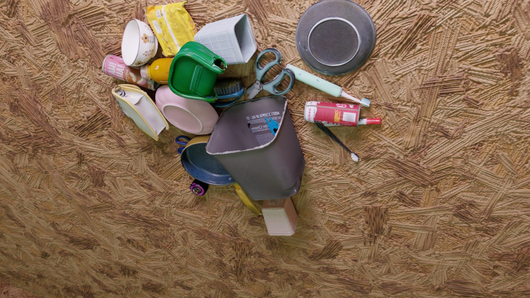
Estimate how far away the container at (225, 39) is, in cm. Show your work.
Edges: (194, 40), (250, 24)
Real size ≈ 13.5 cm
Size in the image = √((250 - 194)² + (40 - 24)²) = 58 px
Focal length ≈ 380 px
Distance from the camera = focal length × real size / size in the image = 380 × 13.5 / 58 = 88.4 cm
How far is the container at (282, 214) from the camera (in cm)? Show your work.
Edges: (279, 198), (279, 235)
Real size ≈ 11.8 cm
Size in the image = 235 - 198 = 37 px
Distance from the camera = focal length × real size / size in the image = 380 × 11.8 / 37 = 121.2 cm
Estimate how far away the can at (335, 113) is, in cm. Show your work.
Edges: (304, 111), (359, 116)
Real size ≈ 13.7 cm
Size in the image = √((359 - 304)² + (116 - 111)²) = 55 px
Distance from the camera = focal length × real size / size in the image = 380 × 13.7 / 55 = 94.7 cm
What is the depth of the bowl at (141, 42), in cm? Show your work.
Edges: (135, 18), (135, 66)
Real size ≈ 11.9 cm
Size in the image = 66 - 18 = 48 px
Distance from the camera = focal length × real size / size in the image = 380 × 11.9 / 48 = 94.2 cm
